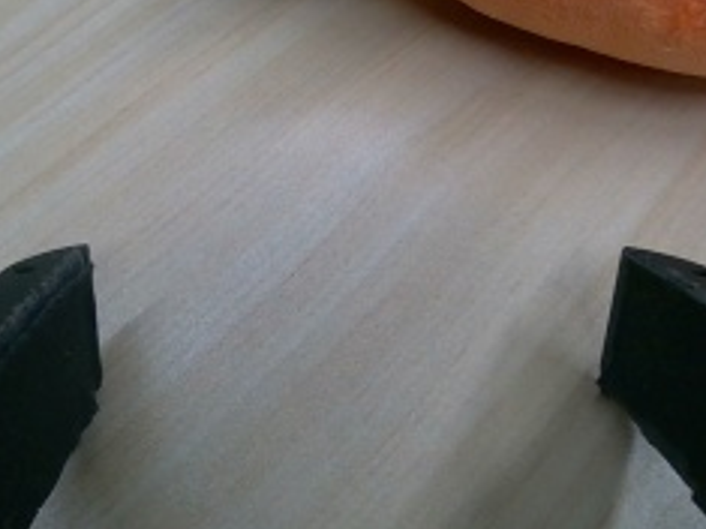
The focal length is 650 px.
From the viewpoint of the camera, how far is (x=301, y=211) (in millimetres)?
119

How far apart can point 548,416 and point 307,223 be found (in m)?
0.051

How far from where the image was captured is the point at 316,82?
0.133 m

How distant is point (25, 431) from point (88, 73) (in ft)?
0.284

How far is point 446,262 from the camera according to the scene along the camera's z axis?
117 millimetres

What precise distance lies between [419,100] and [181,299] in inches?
2.44

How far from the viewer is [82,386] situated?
8.3 centimetres

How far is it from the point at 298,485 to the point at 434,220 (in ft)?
0.170

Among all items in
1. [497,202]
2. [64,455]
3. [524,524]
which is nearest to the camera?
[64,455]

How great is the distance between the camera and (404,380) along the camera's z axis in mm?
107

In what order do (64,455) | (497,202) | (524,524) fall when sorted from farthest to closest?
(497,202), (524,524), (64,455)

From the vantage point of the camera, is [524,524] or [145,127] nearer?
[524,524]

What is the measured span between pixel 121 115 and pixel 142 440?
6.4 cm

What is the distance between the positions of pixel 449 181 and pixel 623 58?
0.136 feet

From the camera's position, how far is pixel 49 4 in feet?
0.450

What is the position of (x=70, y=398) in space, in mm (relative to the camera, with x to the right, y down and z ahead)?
(-35, 17, 79)

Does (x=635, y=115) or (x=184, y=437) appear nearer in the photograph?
(x=184, y=437)

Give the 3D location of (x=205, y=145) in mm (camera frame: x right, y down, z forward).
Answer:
(-29, -23, 124)

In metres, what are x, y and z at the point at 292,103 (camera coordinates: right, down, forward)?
(-0.012, -0.032, 0.130)

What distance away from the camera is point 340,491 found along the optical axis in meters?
0.099

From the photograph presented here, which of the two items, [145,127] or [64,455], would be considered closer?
[64,455]

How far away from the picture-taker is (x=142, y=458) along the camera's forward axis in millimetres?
98

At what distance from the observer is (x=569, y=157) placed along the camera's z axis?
12.9 cm
